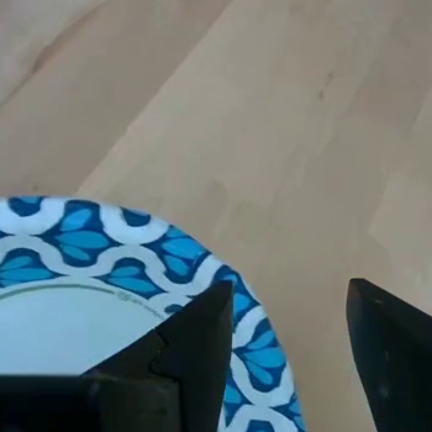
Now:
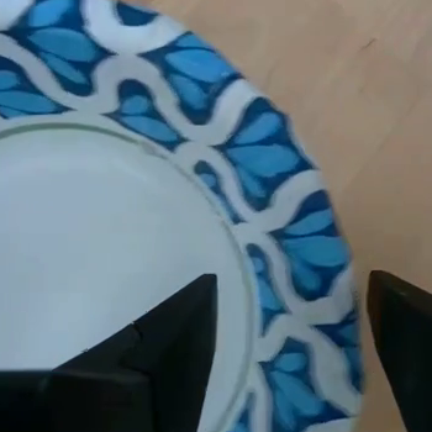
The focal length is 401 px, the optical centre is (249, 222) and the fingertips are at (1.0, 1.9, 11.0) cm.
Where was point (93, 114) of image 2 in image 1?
[83, 277]
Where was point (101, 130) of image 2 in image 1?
[83, 286]
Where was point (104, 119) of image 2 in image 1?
[91, 279]
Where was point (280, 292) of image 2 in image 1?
[241, 391]
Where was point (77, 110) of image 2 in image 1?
[69, 275]
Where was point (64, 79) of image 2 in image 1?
[71, 258]
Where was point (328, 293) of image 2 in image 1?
[279, 384]
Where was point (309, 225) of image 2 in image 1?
[262, 341]
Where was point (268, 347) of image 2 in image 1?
out of view
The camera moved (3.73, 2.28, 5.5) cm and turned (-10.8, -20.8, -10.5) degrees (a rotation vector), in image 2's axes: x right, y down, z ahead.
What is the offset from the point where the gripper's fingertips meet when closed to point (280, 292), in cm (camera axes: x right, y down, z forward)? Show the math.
Match in image 1: (241, 391)
Lens distortion: small
Corrected for the turn = (241, 391) rotated by (10.8, 20.8, 10.5) degrees = (363, 322)
Disparity in x = 363 - 280 = 83 px
Pixels from centre = 363 - 249 = 114 px
Depth = (focal length * move right - pixels from centre * move ahead) / disparity = (401 * 3.73 - 114 * 5.5) / 83 = (1495.73 - 627) / 83 = 868.73 / 83 = 10.5 cm
Right of the camera = (x - centre x) * depth / focal length = (280 - 249) * 10.5 / 401 = 0.8 cm
Down from the camera = (y - centre y) * depth / focal length = (292 - 222) * 10.5 / 401 = 1.8 cm
From the fingertips = (right, down, depth) - fingertips = (0.8, 1.8, 10.5) - (1.0, 1.9, 11.0) = (-0.2, -0.1, -0.5) cm
Between the fingers? yes
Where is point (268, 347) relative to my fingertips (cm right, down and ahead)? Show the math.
Match in image 1: out of view, so can't triangulate
Depth ≈ 11.4 cm
Right of the camera = (x - centre x) * depth / focal length = (268 - 249) * 11.4 / 401 = 0.5 cm
Down from the camera = (y - centre y) * depth / focal length = (347 - 222) * 11.4 / 401 = 3.6 cm
From the fingertips = (right, down, depth) - fingertips = (0.5, 3.6, 11.4) - (1.0, 1.9, 11.0) = (-0.5, 1.7, 0.4) cm
Between the fingers? maybe
